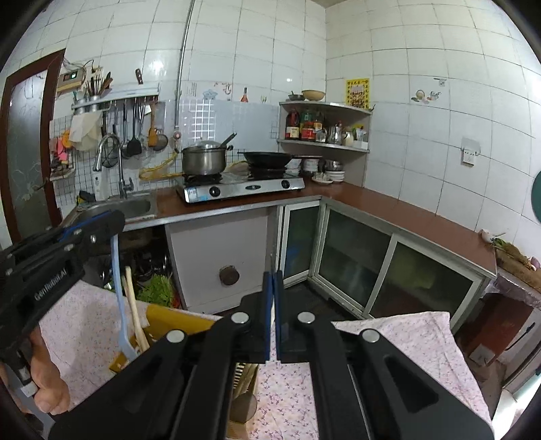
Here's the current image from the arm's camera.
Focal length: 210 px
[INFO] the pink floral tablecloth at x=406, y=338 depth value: 30.7 cm
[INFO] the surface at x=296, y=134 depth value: 155.7 cm
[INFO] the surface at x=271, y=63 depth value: 132.4 cm
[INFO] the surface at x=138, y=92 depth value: 87.5 cm
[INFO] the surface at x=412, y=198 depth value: 125.6 cm
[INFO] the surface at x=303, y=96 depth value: 140.8 cm
